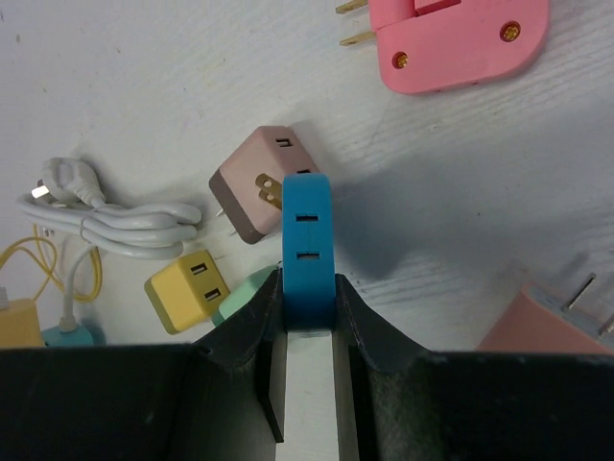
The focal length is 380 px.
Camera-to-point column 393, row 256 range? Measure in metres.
around 0.174 metres
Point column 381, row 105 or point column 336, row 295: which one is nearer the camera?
point column 336, row 295
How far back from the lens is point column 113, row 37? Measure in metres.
around 0.237 metres
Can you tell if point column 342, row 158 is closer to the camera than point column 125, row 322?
yes
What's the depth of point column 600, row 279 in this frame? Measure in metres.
around 0.135 metres
